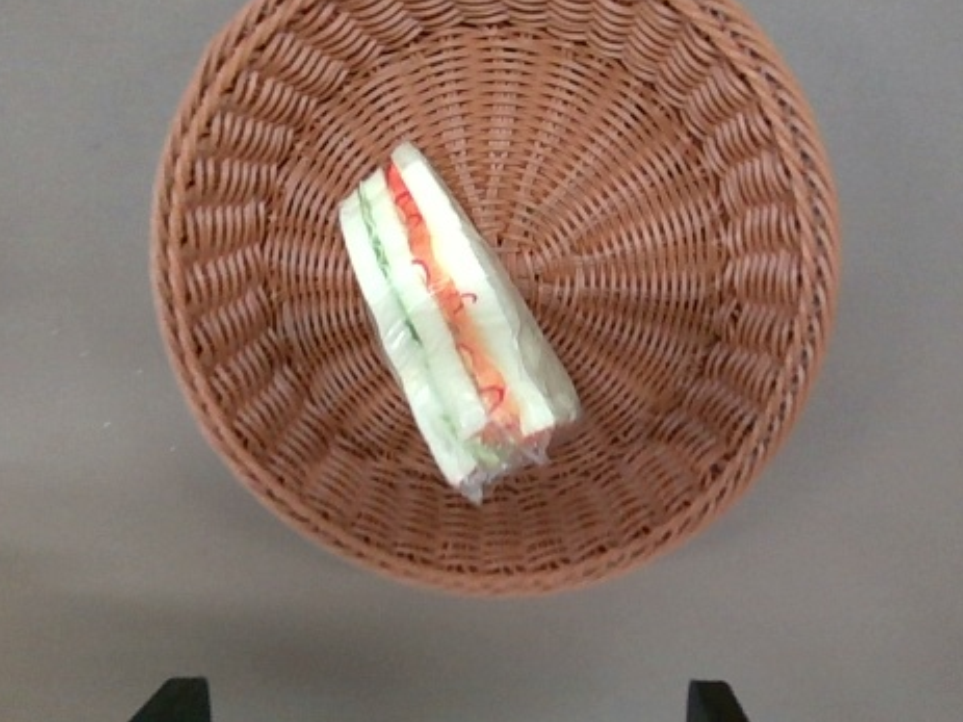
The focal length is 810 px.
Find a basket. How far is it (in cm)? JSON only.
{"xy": [720, 404], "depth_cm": 38.0}
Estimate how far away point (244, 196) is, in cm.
36.1
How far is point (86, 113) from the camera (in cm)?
37.5
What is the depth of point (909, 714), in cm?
47.8
